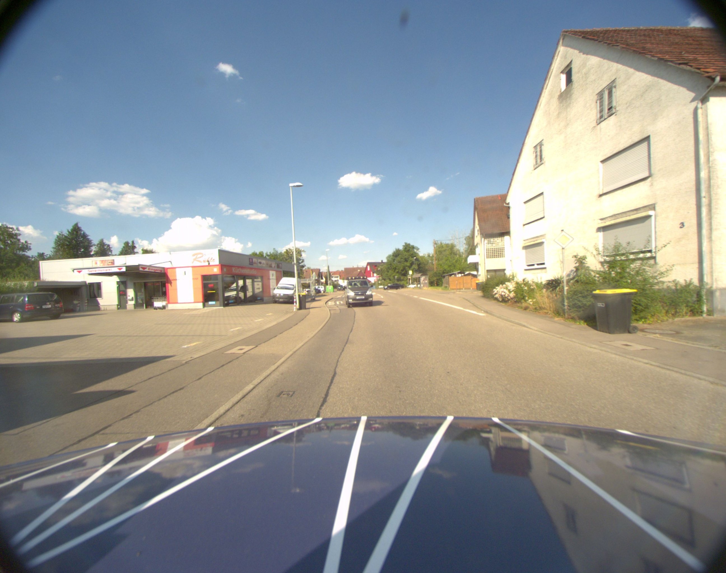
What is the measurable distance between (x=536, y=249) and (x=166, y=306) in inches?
999

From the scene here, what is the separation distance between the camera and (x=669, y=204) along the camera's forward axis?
319 inches

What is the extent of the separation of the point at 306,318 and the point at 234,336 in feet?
15.0

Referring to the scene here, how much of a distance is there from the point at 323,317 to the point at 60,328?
12358 millimetres

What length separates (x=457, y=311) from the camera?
46.8ft

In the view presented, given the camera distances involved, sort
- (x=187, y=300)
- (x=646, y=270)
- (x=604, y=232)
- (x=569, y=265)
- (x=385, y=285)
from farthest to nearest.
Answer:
(x=385, y=285), (x=187, y=300), (x=569, y=265), (x=604, y=232), (x=646, y=270)

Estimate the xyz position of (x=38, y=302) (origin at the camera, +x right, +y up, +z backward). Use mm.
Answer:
(-19407, -786, -15164)

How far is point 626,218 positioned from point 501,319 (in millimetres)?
5752

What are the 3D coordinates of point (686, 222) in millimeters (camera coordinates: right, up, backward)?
(9702, 1999, -7681)

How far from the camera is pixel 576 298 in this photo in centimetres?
771

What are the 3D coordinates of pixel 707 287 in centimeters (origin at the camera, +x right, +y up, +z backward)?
(978, 5, -726)

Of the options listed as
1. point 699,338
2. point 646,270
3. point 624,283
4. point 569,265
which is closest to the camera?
point 699,338

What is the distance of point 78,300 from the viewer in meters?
21.9

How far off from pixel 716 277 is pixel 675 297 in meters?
1.04

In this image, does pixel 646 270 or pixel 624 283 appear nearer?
pixel 624 283

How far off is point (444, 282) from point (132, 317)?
41.3 metres

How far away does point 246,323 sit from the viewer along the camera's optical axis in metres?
11.8

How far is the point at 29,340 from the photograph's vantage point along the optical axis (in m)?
9.33

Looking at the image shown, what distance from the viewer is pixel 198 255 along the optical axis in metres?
20.6

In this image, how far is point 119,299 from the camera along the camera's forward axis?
21.6 m

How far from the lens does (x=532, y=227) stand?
14957 mm

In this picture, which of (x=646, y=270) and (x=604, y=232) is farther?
(x=604, y=232)

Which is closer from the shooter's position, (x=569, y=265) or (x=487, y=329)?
(x=487, y=329)
